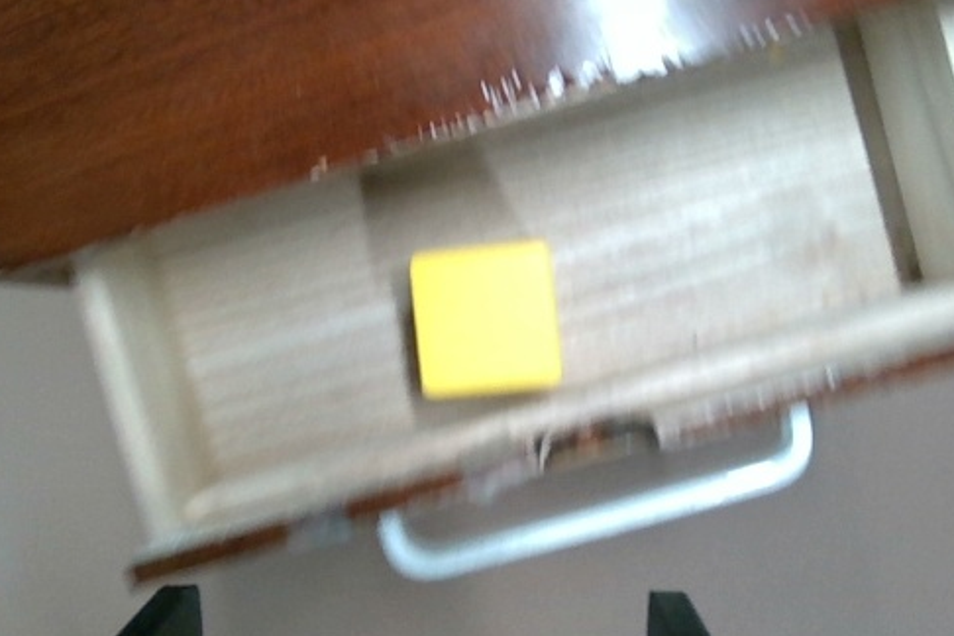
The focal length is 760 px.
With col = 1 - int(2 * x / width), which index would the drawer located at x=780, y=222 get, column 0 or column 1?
column 0
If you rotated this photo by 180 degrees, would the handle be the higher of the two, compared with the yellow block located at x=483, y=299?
yes
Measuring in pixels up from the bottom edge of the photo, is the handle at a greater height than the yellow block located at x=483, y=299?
no
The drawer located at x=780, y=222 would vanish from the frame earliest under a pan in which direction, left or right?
left
